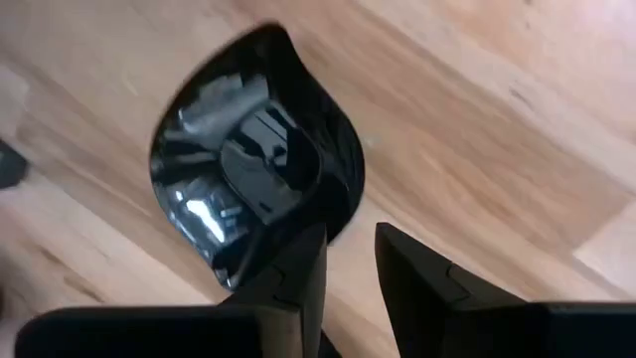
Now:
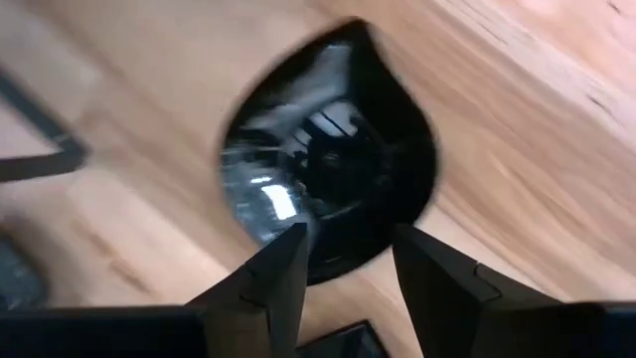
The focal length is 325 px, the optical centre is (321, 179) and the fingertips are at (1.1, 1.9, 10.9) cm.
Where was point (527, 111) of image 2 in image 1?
[454, 106]
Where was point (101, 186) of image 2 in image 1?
[47, 200]
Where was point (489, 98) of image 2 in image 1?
[415, 95]
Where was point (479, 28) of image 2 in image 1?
[402, 25]
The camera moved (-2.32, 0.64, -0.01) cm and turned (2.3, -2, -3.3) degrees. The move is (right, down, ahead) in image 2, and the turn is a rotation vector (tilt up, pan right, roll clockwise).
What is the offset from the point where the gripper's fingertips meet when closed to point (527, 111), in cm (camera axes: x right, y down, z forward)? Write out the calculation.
Match in image 1: (454, 106)
Lens distortion: small
With the camera's turn undone = (454, 106) rotated by (-2.3, 2, 3.3) degrees = (470, 127)
Parallax in x = 470 − 527 = -57 px
Pixels from centre = 470 − 321 = 149 px
Depth = (focal length × move right − pixels from centre × move ahead) / parallax = (325 × (-2.32) − 149 × (-0.01)) / (-57) = (-754 − (-1.49)) / (-57) = -752.51 / (-57) = 13.2 cm
Right of the camera = (x − centre x) × depth / focal length = (527 − 321) × 13.2 / 325 = 8.4 cm
Down from the camera = (y − centre y) × depth / focal length = (111 − 179) × 13.2 / 325 = -2.8 cm
From the fingertips = (right, down, depth) − fingertips = (8.4, -2.8, 13.2) − (1.1, 1.9, 10.9) = (7.3, -4.7, 2.3) cm
Is that point where the fingertips would close? no
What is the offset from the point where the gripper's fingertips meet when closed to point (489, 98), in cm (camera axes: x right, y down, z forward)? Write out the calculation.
Match in image 1: (415, 95)
Lens distortion: small
With the camera's turn undone = (415, 95) rotated by (-2.3, 2, 3.3) degrees = (431, 114)
Parallax in x = 431 − 489 = -58 px
Pixels from centre = 431 − 321 = 110 px
Depth = (focal length × move right − pixels from centre × move ahead) / parallax = (325 × (-2.32) − 110 × (-0.01)) / (-58) = (-754 − (-1.1)) / (-58) = -752.9 / (-58) = 13.0 cm
Right of the camera = (x − centre x) × depth / focal length = (489 − 321) × 13.0 / 325 = 6.7 cm
Down from the camera = (y − centre y) × depth / focal length = (98 − 179) × 13.0 / 325 = -3.2 cm
From the fingertips = (right, down, depth) − fingertips = (6.7, -3.2, 13.0) − (1.1, 1.9, 10.9) = (5.6, -5.1, 2.1) cm
Is that point where the fingertips would close? no
